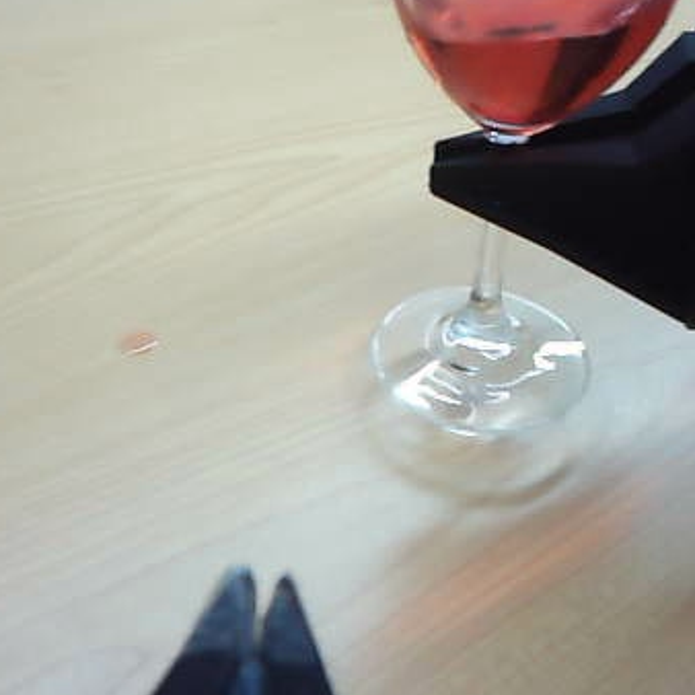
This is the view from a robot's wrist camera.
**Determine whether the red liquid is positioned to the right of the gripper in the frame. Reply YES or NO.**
YES

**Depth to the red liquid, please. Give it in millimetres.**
219 millimeters

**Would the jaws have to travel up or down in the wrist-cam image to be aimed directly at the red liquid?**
Up

